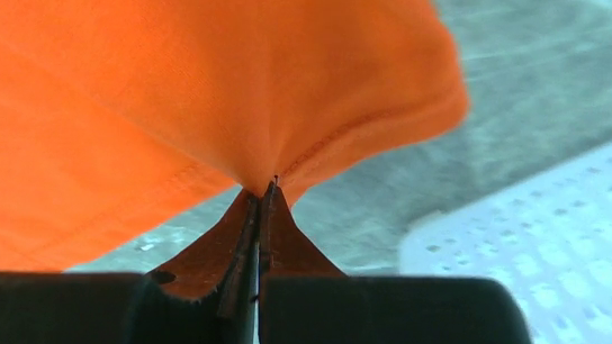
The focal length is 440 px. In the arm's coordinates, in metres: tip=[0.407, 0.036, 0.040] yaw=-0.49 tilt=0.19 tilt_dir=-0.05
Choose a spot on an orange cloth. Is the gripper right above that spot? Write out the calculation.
Orange cloth: pixel (137, 41)
Where the gripper would land: (253, 143)
Gap right in the image ≈ -0.030 m
Gap up in the image ≈ 0.052 m
Image right, in the arm's axes = (cos(yaw), sin(yaw)) = (cos(-0.49), sin(-0.49)) = (0.882, -0.471)
Image up, in the arm's axes = (-sin(yaw), cos(yaw)) = (0.471, 0.882)
Move = gap right × image right + gap up × image up = -0.030 × (0.882, -0.471) + 0.052 × (0.471, 0.882) = (-0.002, 0.060) m
Target = tip + move = (0.407, 0.036) + (-0.002, 0.060) = (0.405, 0.096) m
Length of the move = √((-0.002)² + 0.060²) = 0.060 m
Lined up (within 0.02 m)? 0.060 ≥ 0.02, so no
